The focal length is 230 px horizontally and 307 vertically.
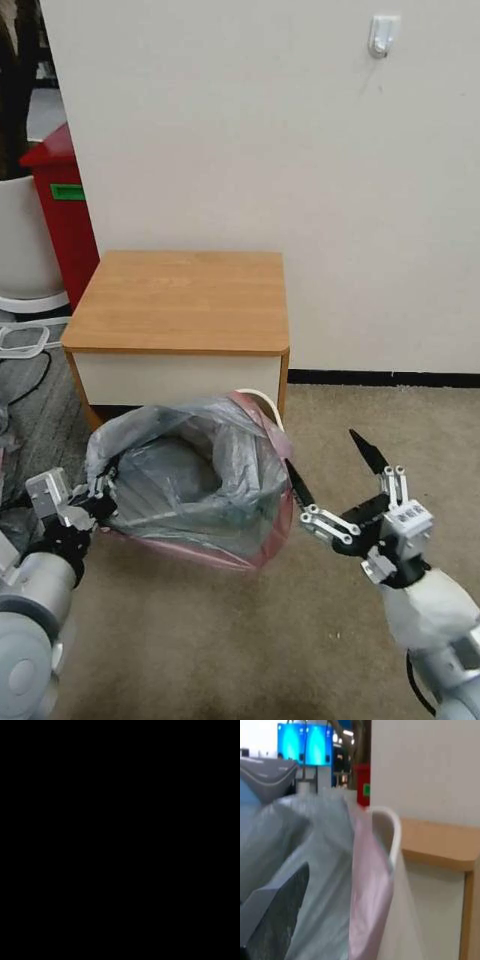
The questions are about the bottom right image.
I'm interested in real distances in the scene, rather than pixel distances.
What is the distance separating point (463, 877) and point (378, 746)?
0.55 metres

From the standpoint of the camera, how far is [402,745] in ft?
2.45

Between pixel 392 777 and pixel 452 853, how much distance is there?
459mm

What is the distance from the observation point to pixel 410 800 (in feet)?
2.45

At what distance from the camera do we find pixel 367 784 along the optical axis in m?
1.03

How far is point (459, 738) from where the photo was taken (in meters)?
0.64

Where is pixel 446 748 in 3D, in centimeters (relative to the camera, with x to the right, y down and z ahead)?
(25.7, -20.5, 66.4)

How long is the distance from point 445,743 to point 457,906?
444 millimetres

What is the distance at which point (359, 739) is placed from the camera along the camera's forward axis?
1284mm

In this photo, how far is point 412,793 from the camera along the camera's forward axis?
742mm

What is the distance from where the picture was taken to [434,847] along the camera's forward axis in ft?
1.27

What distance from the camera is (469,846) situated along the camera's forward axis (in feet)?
1.33

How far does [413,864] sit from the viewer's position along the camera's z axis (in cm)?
38.1

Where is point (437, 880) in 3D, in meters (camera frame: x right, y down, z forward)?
(0.125, 0.049, 0.363)

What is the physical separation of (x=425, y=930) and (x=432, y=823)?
33.8cm

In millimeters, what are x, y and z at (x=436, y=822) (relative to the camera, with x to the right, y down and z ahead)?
(239, -42, 701)
